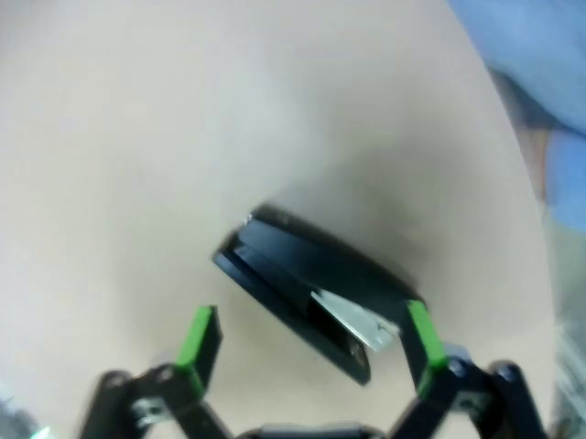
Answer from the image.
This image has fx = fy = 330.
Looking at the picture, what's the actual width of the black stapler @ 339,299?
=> Approx. 56 millimetres
